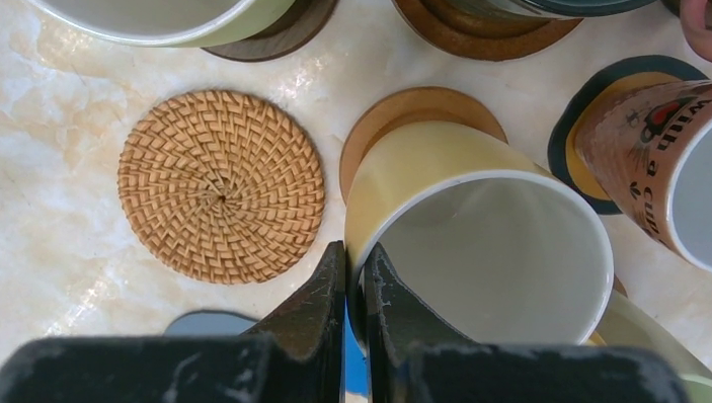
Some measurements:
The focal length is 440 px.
**Find which of the spot at pixel (18,4) and the spot at pixel (30,217) lies farther from the camera.**
Of the spot at pixel (18,4) and the spot at pixel (30,217), the one with the larger depth is the spot at pixel (30,217).

**Camera distance of the spot at pixel (250,15)? Roughly is fine.**
Measured from the camera, the spot at pixel (250,15) is 12 cm away.

**what depth is the spot at pixel (550,257) at
Roughly is fine.**
The distance from the camera to the spot at pixel (550,257) is 15 cm.

**distance from the spot at pixel (550,257) to the spot at pixel (250,15)? Roughly is fine.**
The distance from the spot at pixel (550,257) to the spot at pixel (250,15) is 13 cm.

